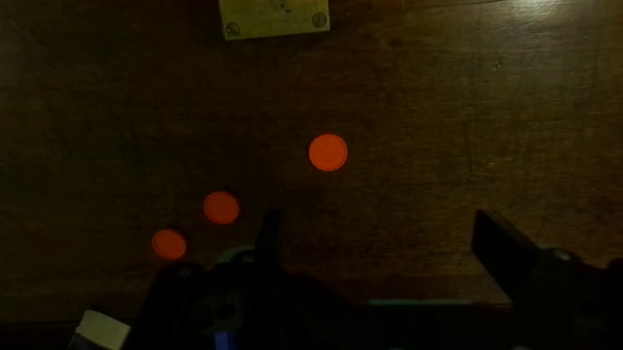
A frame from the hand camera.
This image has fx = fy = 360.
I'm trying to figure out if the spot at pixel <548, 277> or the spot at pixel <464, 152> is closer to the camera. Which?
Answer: spot at pixel <548, 277>
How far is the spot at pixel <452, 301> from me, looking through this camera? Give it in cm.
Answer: 34.5
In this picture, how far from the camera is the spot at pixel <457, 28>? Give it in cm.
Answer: 25.5
